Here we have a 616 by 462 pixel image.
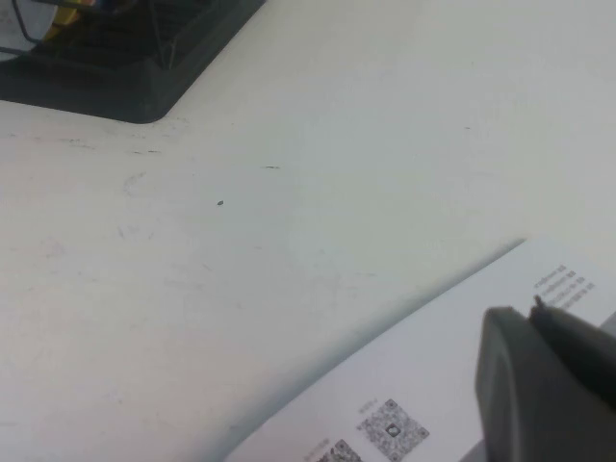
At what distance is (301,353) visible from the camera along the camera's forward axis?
26.9 cm

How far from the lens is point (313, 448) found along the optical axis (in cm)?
22.7

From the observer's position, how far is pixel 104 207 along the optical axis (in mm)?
349

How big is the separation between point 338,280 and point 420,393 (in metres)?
0.08

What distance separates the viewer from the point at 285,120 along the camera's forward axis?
1.398ft

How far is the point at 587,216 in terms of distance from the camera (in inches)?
13.65

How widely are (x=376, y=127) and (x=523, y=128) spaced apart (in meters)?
0.10

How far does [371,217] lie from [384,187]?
0.03m

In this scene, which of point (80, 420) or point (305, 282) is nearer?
point (80, 420)

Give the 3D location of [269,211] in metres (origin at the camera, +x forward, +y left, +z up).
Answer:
(0.347, 0.019, 0.016)

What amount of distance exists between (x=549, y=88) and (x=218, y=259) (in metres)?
0.32

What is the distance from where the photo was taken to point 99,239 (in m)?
0.33

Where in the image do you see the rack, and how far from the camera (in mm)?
(115, 68), 405 mm

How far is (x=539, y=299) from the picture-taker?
28.9cm

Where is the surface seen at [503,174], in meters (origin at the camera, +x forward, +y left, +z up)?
(0.378, -0.132, 0.041)

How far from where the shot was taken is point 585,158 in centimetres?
39.2

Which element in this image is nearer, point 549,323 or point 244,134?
point 549,323

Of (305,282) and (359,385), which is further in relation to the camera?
(305,282)
